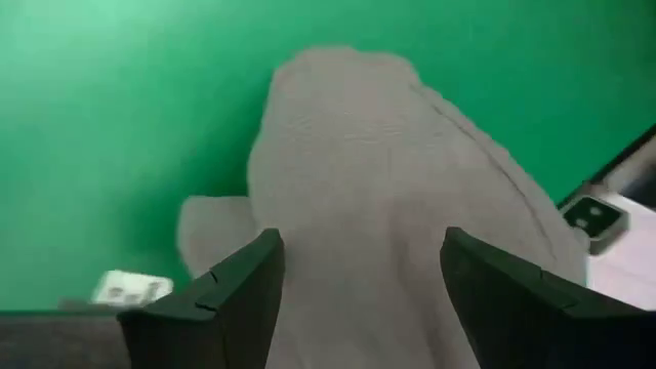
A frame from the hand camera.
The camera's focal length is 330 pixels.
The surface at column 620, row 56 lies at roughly 29.7 centimetres from the camera.
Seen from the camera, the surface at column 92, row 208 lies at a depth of 19.1 centimetres.
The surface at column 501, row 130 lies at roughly 28.0 centimetres from the camera.
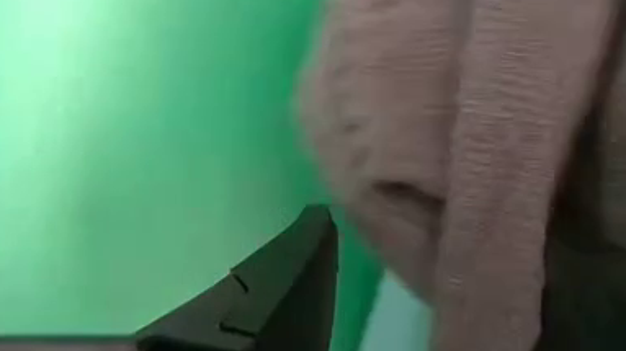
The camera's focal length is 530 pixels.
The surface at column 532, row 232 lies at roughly 8.9 centimetres from the camera.
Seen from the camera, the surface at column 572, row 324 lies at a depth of 7.7 centimetres.
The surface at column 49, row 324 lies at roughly 18.0 centimetres from the camera.
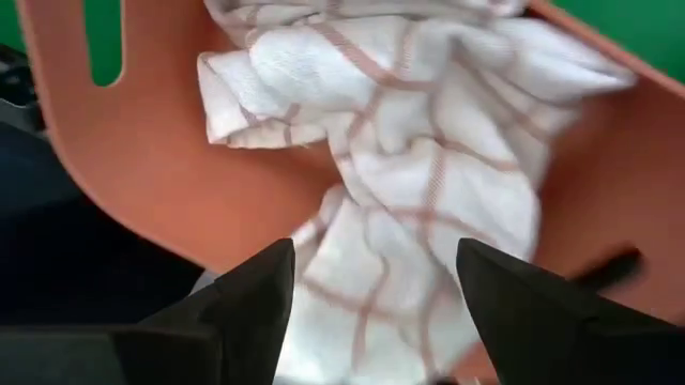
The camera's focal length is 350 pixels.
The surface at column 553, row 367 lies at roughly 6.6 centimetres from the camera.
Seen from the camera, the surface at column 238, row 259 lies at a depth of 20.4 centimetres.
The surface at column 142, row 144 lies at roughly 19.6 centimetres from the camera.
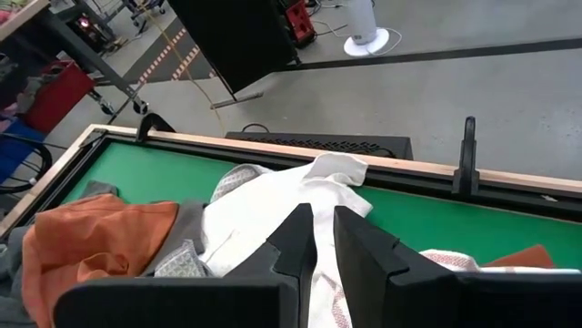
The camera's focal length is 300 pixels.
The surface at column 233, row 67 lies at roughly 219.8 centimetres from the camera.
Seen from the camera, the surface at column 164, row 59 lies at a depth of 355.5 centimetres.
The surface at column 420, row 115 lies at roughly 156.3 centimetres from the camera.
